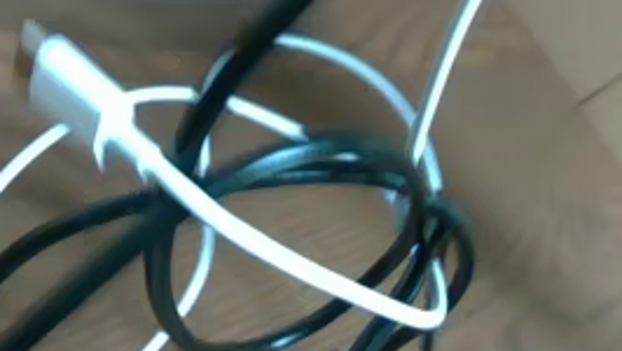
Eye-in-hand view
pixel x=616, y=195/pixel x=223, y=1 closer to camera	pixel x=223, y=1
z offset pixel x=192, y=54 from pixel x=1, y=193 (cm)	12.2
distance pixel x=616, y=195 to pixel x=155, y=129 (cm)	56.9
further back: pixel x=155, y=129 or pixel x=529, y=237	pixel x=529, y=237
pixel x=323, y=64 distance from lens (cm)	46.7
